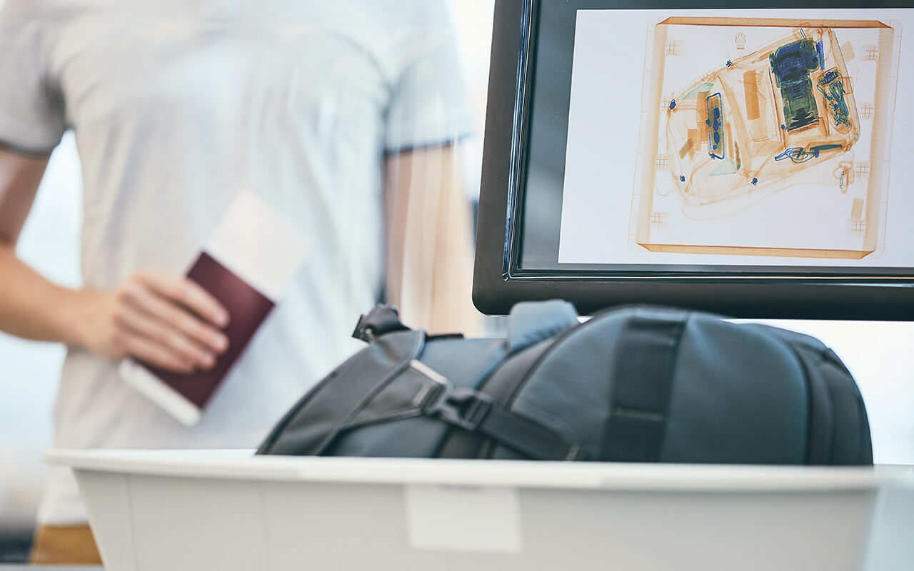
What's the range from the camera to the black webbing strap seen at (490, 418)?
68.7 cm
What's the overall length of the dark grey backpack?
44.3 cm
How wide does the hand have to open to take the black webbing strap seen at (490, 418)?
2.5 cm
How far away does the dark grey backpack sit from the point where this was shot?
68.7 cm
